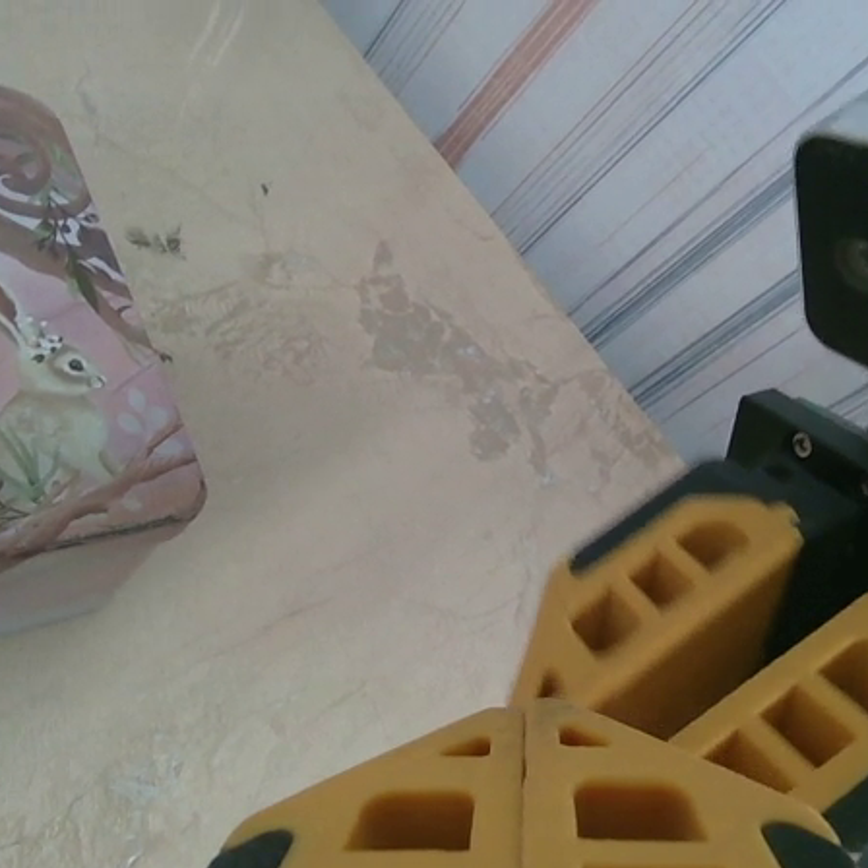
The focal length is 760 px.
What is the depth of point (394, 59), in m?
0.70
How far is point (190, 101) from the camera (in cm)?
46.7
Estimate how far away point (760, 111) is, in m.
0.59
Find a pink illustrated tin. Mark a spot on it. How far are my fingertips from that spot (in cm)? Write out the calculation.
Where the fingertips would meet: at (519, 735), depth: about 9.4 cm
Pink illustrated tin: at (49, 465), depth: about 21.7 cm
Forward = object depth - fingertip depth = 21.7 - 9.4 = 12.3 cm
Right of the fingertips: about -13.5 cm
Down from the fingertips: about -3.3 cm
Distance = sqrt(forward^2 + right^2 + down^2) = sqrt(12.3^2 + (-13.5)^2 + (-3.3)^2) = 18.6 cm
